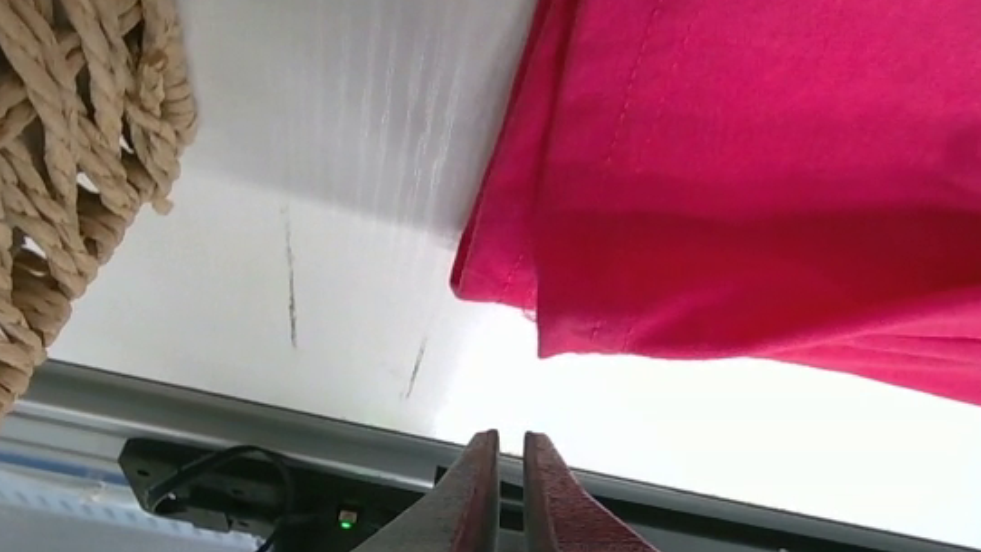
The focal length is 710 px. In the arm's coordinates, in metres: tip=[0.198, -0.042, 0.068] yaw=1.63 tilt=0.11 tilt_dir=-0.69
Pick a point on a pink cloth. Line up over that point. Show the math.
Pink cloth: pixel (795, 136)
Spot straight below the gripper: (522, 296)
Offset right in the image ≈ 0.051 m
Offset up in the image ≈ 0.048 m
Image right, in the arm's axes = (cos(yaw), sin(yaw)) = (cos(1.63), sin(1.63)) = (-0.059, 0.998)
Image up, in the arm's axes = (-sin(yaw), cos(yaw)) = (-0.998, -0.059)
Move = offset right * image right + offset up * image up = 0.051 * (-0.059, 0.998) + 0.048 * (-0.998, -0.059) = (-0.051, 0.048) m
Target = tip + move = (0.198, -0.042) + (-0.051, 0.048) = (0.147, 0.006) m
Length of the move = sqrt((-0.051)^2 + 0.048^2) = 0.070 m
Lined up before the move (within 0.02 m)? 0.070 >= 0.02, so no
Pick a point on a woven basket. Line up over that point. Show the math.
Woven basket: pixel (64, 105)
Spot straight below the gripper: (522, 296)
Offset right in the image ≈ -0.068 m
Offset up in the image ≈ 0.067 m
Image right, in the arm's axes = (cos(yaw), sin(yaw)) = (cos(1.63), sin(1.63)) = (-0.059, 0.998)
Image up, in the arm's axes = (-sin(yaw), cos(yaw)) = (-0.998, -0.059)
Move = offset right * image right + offset up * image up = -0.068 * (-0.059, 0.998) + 0.067 * (-0.998, -0.059) = (-0.063, -0.072) m
Target = tip + move = (0.198, -0.042) + (-0.063, -0.072) = (0.135, -0.114) m
Length of the move = sqrt((-0.063)^2 + (-0.072)^2) = 0.096 m
Lined up before the move (within 0.02 m)? 0.096 >= 0.02, so no
